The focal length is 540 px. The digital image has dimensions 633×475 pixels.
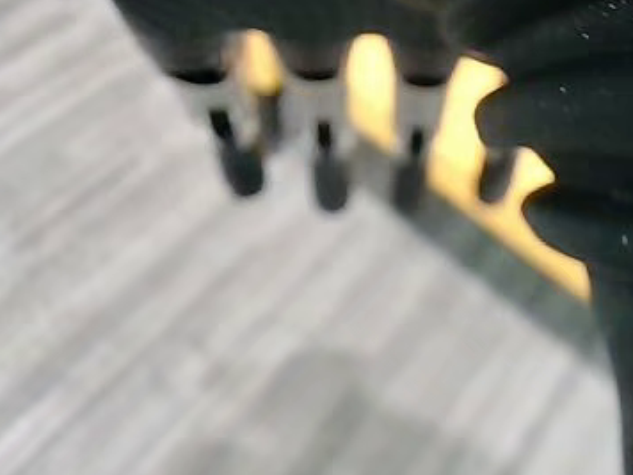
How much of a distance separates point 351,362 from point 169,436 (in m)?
0.189

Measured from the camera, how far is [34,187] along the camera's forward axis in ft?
2.015

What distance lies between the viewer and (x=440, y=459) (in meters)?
0.497

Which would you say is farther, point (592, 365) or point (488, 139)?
point (592, 365)

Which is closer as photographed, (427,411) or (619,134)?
(619,134)

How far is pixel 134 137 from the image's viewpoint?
65.8cm

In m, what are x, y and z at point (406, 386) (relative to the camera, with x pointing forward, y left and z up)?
(0.531, -0.093, -0.153)

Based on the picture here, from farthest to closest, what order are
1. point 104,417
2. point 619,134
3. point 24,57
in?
1. point 24,57
2. point 104,417
3. point 619,134

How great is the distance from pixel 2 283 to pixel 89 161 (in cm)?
16.4

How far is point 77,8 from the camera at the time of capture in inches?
29.56

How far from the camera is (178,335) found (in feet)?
1.781

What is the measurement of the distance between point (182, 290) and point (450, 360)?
290 millimetres

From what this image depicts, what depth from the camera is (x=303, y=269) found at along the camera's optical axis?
58.8cm

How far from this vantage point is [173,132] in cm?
66.5

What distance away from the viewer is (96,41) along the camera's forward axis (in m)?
0.724

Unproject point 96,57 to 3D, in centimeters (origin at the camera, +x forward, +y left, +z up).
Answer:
(71.0, 26.3, 21.2)

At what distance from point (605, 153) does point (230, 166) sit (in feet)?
0.397

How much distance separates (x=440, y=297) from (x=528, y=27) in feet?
1.766

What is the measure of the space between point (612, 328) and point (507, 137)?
0.101 feet

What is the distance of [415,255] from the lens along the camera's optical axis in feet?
1.993

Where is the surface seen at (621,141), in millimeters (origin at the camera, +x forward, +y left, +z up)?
(60, -34, 10)

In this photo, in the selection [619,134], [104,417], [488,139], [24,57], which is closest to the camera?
[619,134]

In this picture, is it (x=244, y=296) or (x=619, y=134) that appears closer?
(x=619, y=134)
